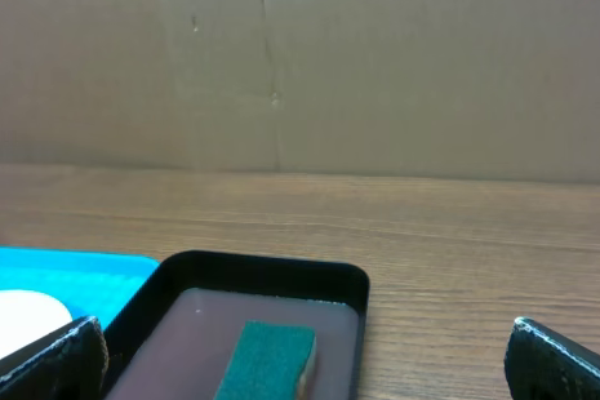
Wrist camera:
(1) If I wanted my jaws lined up with the sponge at pixel [260, 394], how far would I slide sideways in inches?
Solution: Should be 1.1 inches to the left.
(2) Would a 6 inches advance of the TCP along its approach vector fall short of the sponge at pixel [260, 394]?
Solution: No
(3) Tell me whether the sponge at pixel [260, 394] is above or below the gripper axis in the wrist view, and how far. Report lengths in inches.
Solution: Just 6.0 inches down.
